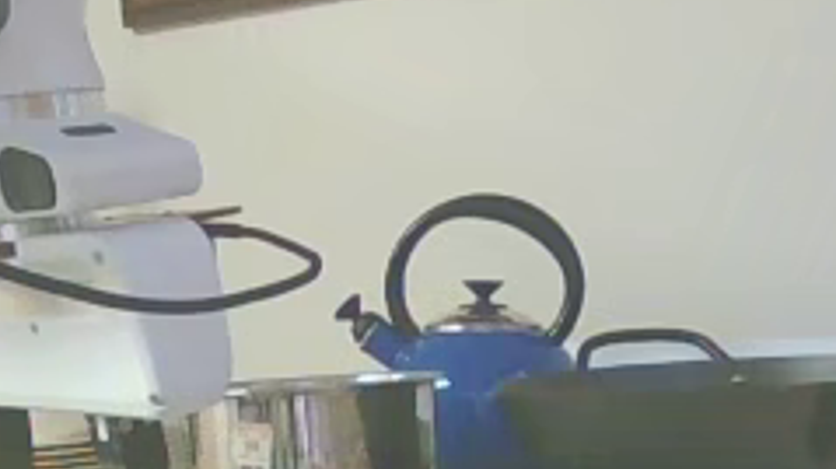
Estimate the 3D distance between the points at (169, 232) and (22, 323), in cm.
8.6
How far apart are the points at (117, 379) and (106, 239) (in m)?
0.056
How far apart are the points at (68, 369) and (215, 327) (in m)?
0.067
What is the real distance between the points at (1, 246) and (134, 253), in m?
0.075
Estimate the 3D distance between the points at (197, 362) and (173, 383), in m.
0.013
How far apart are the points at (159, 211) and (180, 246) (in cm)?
1.7
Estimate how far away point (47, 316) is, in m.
0.552
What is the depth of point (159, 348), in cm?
51.1
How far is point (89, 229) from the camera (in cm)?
50.8
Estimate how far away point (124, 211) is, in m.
0.521
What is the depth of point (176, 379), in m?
0.516
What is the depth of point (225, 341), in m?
0.534
